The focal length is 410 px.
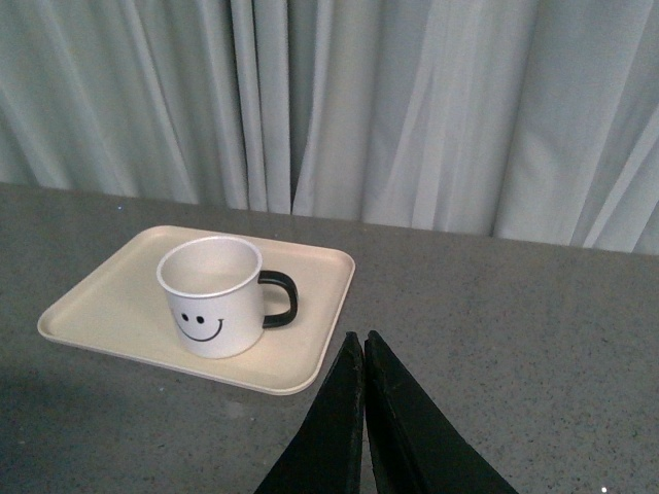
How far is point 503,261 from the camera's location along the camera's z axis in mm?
535

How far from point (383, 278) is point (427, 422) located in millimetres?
442

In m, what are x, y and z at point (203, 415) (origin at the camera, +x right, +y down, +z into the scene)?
(-0.107, 0.138, 0.345)

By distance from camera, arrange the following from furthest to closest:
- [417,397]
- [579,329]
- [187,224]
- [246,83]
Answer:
[187,224], [246,83], [579,329], [417,397]

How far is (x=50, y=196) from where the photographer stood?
723mm

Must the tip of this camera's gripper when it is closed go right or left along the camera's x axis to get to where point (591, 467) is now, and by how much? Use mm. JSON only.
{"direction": "right", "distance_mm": 188}

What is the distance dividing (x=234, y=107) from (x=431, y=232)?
33.3 centimetres

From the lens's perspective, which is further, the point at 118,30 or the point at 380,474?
the point at 118,30

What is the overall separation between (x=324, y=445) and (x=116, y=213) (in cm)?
69.9

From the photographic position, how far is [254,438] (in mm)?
327

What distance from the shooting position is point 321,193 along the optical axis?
2.059 ft

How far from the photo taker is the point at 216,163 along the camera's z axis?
0.65m

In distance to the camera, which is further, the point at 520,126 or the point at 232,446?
the point at 520,126

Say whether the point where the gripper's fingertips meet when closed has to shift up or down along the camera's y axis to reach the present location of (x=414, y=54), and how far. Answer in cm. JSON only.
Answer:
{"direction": "up", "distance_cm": 24.0}

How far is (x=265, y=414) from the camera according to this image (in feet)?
1.14

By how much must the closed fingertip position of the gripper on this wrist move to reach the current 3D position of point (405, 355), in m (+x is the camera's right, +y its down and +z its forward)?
(0.066, 0.079, 0.299)

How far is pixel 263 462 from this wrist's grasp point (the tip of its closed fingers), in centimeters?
25.9

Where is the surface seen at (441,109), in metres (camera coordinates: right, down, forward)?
(0.132, -0.170, 0.487)

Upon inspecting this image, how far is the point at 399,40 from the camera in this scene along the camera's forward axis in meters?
0.45

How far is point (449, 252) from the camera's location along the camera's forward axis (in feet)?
1.83

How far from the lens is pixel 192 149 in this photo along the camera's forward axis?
2.117ft

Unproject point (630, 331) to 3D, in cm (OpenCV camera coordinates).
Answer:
(31.5, 8.4, 42.5)

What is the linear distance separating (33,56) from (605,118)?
791 mm

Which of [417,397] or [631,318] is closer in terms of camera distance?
[417,397]

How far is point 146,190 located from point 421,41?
1.698ft

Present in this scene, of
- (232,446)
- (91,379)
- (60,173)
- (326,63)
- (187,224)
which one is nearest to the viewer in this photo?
(232,446)

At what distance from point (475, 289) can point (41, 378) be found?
0.46 meters
